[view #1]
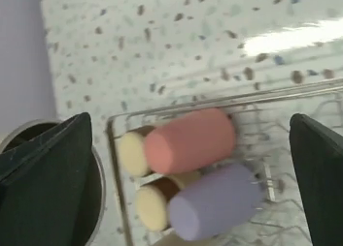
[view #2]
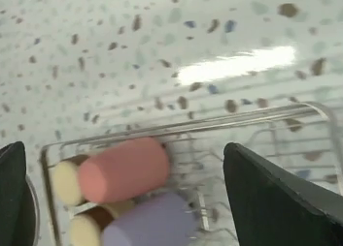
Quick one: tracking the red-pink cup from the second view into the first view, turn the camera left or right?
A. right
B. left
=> A. right
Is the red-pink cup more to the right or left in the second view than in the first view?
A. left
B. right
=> A. left
